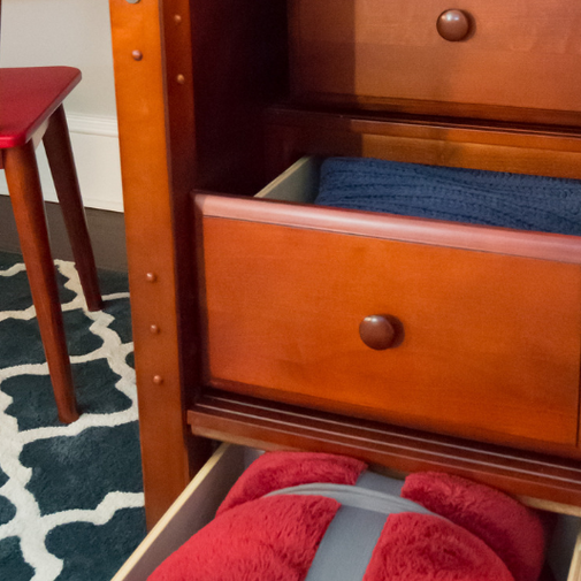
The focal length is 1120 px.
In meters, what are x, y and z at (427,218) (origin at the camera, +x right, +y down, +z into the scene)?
(0.12, -0.06, 1.02)

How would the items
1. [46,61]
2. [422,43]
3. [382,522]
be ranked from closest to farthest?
[382,522]
[422,43]
[46,61]

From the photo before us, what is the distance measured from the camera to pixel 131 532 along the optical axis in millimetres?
1349

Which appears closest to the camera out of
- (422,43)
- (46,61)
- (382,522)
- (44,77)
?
(382,522)

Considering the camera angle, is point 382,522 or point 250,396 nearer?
point 382,522

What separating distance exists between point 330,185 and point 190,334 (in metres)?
0.22

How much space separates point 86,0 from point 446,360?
160 cm

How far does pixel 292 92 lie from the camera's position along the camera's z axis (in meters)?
1.21

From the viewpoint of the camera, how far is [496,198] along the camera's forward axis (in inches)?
43.7

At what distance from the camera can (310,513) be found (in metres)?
0.94

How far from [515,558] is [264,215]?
14.9 inches

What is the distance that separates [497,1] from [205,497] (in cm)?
55

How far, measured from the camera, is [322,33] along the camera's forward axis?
45.7 inches

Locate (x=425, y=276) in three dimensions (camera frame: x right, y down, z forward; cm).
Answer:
(12, -1, 97)

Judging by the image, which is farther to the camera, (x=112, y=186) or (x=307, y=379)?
(x=112, y=186)

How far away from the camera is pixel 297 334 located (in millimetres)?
1048

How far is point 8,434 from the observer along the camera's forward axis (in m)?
1.58

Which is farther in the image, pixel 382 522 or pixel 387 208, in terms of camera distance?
pixel 387 208

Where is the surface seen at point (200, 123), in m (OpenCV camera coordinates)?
(-0.09, -0.16, 1.09)

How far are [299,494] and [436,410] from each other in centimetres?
15

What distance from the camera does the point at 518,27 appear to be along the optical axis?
3.53ft

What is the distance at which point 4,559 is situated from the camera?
1.30 metres

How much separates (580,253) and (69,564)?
719 millimetres
